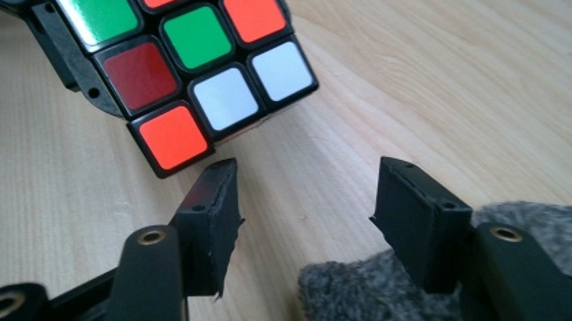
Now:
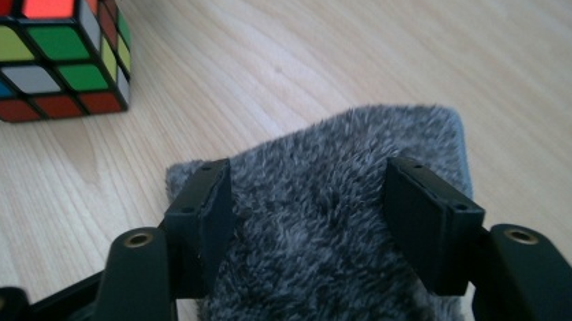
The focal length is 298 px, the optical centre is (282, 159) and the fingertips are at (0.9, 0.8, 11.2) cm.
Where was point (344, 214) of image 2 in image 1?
out of view
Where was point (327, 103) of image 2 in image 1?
[470, 201]
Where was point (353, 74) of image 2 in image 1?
[495, 171]
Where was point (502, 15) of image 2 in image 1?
out of view
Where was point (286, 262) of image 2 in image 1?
out of view
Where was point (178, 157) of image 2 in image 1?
[319, 247]
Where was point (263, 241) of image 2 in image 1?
out of view
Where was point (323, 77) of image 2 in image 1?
[464, 173]
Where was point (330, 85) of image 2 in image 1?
[472, 182]
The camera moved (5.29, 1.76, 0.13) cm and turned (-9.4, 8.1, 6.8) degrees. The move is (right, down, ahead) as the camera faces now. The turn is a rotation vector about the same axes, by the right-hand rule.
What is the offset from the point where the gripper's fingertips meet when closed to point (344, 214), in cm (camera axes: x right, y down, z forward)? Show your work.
Match in image 1: out of view, so can't triangulate
Depth ~ 10.7 cm
Right of the camera = (x - centre x) * depth / focal length = (344 - 282) * 10.7 / 298 = 2.2 cm
Down from the camera = (y - centre y) * depth / focal length = (214 - 159) * 10.7 / 298 = 2.0 cm
From the fingertips = (right, down, depth) - fingertips = (2.2, 2.0, 10.7) - (0.9, 0.8, 11.2) = (1.3, 1.2, -0.5) cm
Between the fingers? yes
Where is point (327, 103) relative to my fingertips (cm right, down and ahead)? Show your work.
Match in image 1: (470, 201)
Lens distortion: small
Without the rotation = (470, 201) rotated by (9.4, -8.1, -6.8) degrees = (416, 132)
Disparity in x = 416 - 327 = 89 px
Pixels from centre = 416 - 282 = 134 px
Depth = (focal length * move right - pixels from centre * move ahead) / disparity = (298 * 5.29 - 134 * 0.13) / 89 = (1576.42 - 17.42) / 89 = 1559 / 89 = 17.5 cm
Right of the camera = (x - centre x) * depth / focal length = (327 - 282) * 17.5 / 298 = 2.6 cm
Down from the camera = (y - centre y) * depth / focal length = (103 - 159) * 17.5 / 298 = -3.3 cm
From the fingertips = (right, down, depth) - fingertips = (2.6, -3.3, 17.5) - (0.9, 0.8, 11.2) = (1.7, -4.1, 6.3) cm
Between the fingers? no
